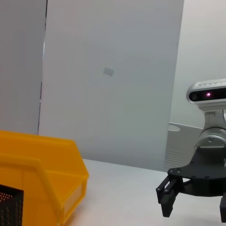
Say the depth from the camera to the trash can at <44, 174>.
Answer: 391mm
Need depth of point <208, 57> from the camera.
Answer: 2128mm
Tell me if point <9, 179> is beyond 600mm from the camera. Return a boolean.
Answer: false
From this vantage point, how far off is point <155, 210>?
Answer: 548mm
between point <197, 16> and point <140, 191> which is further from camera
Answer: point <197, 16>
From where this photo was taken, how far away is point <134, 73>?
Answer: 877mm
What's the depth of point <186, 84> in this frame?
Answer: 2136mm
